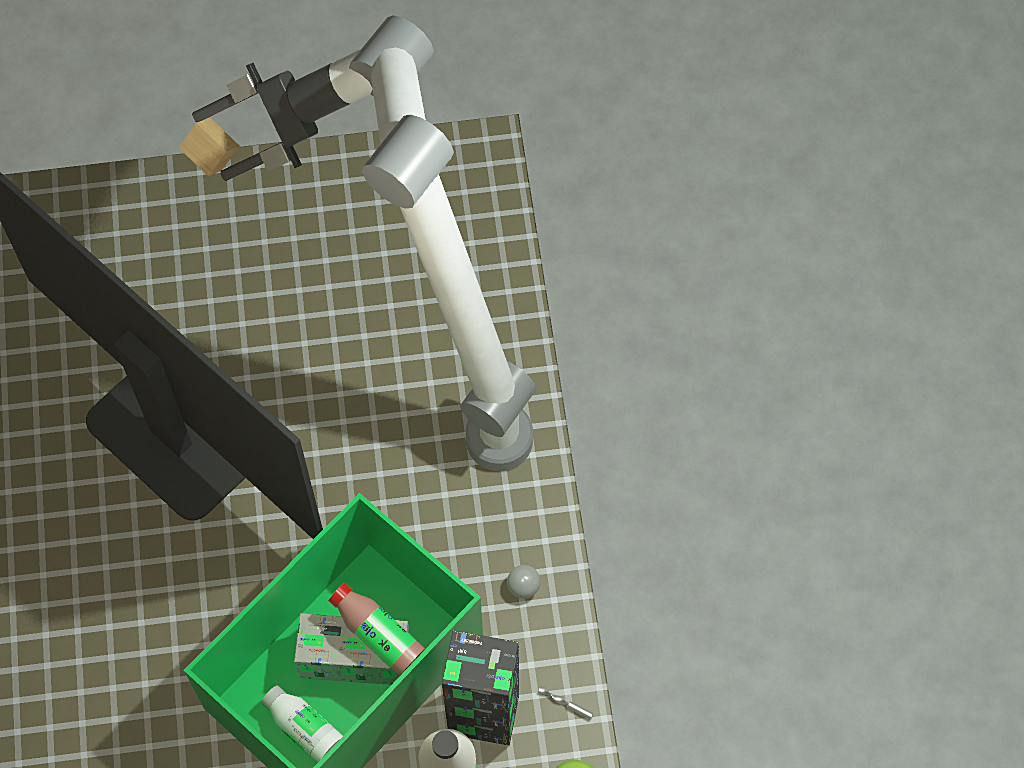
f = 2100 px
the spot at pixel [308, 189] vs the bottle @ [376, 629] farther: the spot at pixel [308, 189]
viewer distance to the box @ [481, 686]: 8 ft
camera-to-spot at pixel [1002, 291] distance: 13 ft
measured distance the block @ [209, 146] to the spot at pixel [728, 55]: 6 ft
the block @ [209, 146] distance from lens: 8 ft
